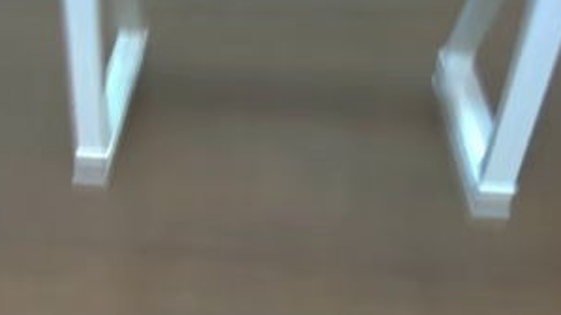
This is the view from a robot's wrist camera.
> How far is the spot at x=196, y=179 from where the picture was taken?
44.4 centimetres
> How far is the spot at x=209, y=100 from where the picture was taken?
51.1 centimetres
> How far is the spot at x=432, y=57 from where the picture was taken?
58.2 centimetres
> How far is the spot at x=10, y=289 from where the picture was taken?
35.7 centimetres
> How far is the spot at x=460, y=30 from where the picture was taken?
52.7 centimetres
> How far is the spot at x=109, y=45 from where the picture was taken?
55.7 centimetres
